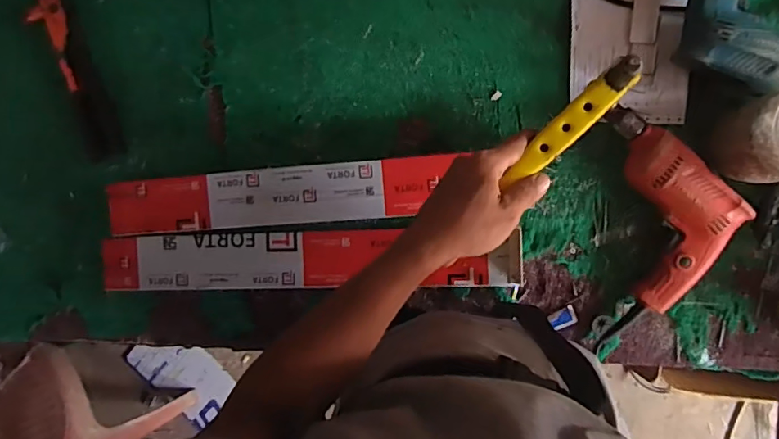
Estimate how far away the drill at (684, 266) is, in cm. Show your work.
Endpoints: (610, 111), (596, 353)
Physical span ≈ 29.7 cm
Apparent span = √((610 − 596)² + (353 − 111)²) = 242 px
Focal length ≈ 500 px
Distance = focal length × physical span ÷ apparent span = 500 × 29.7 ÷ 242 = 61.4 cm
